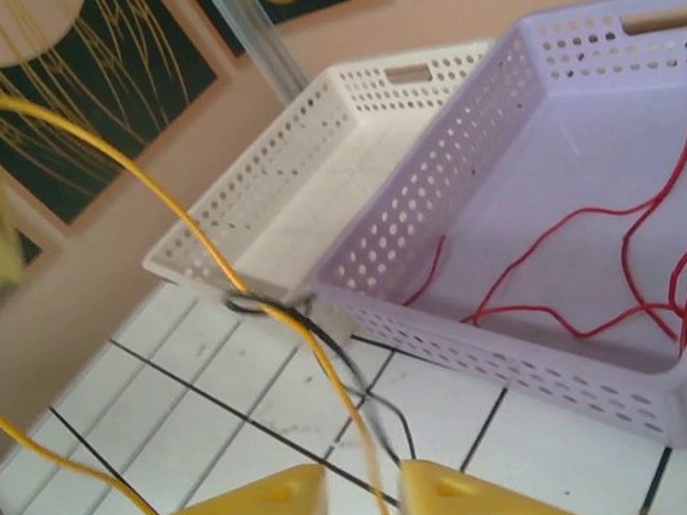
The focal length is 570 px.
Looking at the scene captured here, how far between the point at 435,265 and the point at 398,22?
15.80 inches

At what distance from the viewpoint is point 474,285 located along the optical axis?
1.418 ft

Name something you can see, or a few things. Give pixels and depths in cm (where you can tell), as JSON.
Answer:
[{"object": "lilac basket", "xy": [438, 213], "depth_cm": 48.2}, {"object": "red cables", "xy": [584, 211]}, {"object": "yellow cable", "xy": [186, 216]}, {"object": "black cable", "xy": [301, 318]}]

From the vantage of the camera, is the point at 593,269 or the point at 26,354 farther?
the point at 26,354

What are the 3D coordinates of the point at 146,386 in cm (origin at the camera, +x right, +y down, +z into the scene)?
(-20.3, 13.4, 57.9)

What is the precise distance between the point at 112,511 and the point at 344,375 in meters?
0.236

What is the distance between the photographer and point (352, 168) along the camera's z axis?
0.664m

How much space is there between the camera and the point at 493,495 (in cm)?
7.5

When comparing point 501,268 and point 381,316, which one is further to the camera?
point 501,268

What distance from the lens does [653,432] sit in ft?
0.921

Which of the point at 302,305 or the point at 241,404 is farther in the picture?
the point at 241,404

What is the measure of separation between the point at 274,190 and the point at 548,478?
0.469 m

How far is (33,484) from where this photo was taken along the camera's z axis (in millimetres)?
563

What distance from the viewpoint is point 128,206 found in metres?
0.774

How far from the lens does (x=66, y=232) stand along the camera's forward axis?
723mm

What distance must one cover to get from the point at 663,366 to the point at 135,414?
46.6 centimetres

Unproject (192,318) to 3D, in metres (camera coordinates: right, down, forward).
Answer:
(-0.166, 0.067, 0.623)

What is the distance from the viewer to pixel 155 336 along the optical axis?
639 mm
